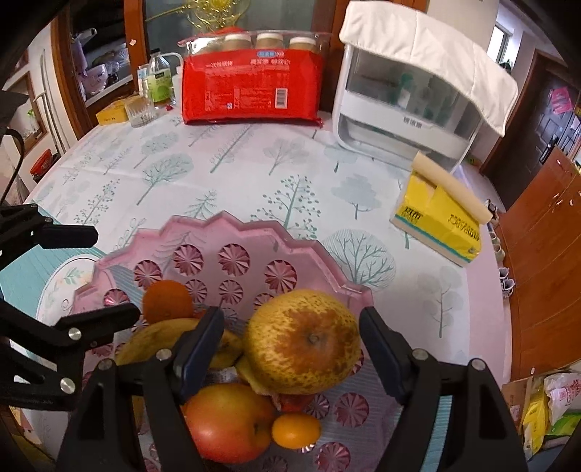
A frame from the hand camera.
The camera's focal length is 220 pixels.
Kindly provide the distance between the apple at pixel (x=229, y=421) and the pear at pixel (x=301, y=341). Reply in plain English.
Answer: 3.0 in
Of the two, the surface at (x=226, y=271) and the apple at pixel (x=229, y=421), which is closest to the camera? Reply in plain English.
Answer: The apple at pixel (x=229, y=421) is nearer the lens.
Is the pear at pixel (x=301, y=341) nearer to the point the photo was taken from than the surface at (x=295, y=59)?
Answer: yes
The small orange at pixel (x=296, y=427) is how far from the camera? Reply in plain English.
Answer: Roughly 4.6 in.
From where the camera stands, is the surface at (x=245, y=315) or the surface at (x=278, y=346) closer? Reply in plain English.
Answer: The surface at (x=278, y=346) is the nearer one.
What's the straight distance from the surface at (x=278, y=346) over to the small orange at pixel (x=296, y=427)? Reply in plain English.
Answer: Close to 3.0 in.
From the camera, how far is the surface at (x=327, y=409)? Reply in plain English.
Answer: That's 5.4 in.
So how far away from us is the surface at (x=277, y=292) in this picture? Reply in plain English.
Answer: 7.3 in, roughly.
